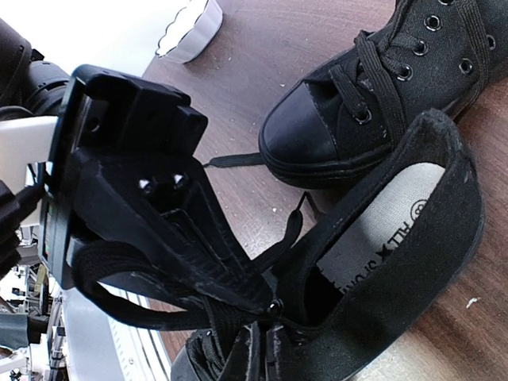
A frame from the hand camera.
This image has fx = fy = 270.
Query: Suppose the gripper grabbed at its current spot and missed the insole at (378, 232); from the camera's view, was the insole at (378, 232) to the left or right of the miss?
Result: right
Query: Judging by the camera image, is 'the gripper is not to the left of the shoe at (440, 51)' true or false?
Result: false
Query: Compared with the spot now at the image centre, does the shoe at (440, 51) slip out of the picture earlier or later when the camera turns right?
Result: later
Query: To centre the insole at (378, 232) in the frame, would a left or right pan of the camera help?
Result: right
Query: If you swept your eyes down from the top edge of the picture, which of the shoe at (440, 51) or the insole at (378, 232) would you come to first?
Result: the shoe
